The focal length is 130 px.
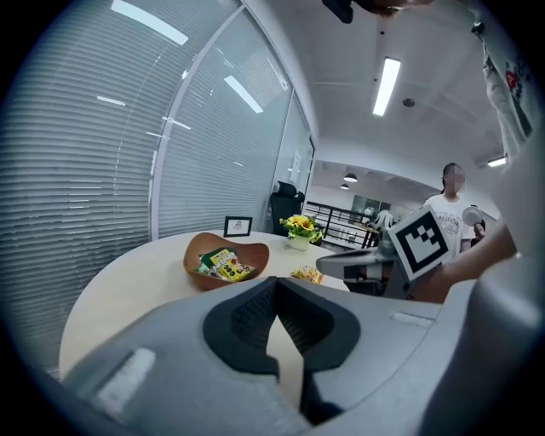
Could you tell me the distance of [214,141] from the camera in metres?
0.64

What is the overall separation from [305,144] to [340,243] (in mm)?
2772

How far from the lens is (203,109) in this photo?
0.51 meters

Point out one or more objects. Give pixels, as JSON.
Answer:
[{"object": "standing person", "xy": [447, 209]}]

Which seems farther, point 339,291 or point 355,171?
point 355,171

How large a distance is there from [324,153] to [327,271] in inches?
140.04

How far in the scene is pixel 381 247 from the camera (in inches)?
5.56

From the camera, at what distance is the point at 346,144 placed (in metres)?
2.75

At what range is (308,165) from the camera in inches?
115.28

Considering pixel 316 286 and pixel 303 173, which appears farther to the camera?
pixel 303 173

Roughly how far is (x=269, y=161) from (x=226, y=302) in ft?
4.33

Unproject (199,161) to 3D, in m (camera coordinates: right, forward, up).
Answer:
(-0.399, 0.606, 0.295)

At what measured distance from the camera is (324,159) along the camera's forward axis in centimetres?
306.7

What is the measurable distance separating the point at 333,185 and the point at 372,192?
1.28m

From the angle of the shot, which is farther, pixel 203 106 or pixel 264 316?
pixel 203 106

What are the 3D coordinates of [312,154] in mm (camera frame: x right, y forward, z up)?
(1027, 3131, 1626)

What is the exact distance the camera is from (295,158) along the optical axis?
189.7cm

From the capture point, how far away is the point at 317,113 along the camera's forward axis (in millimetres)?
2301
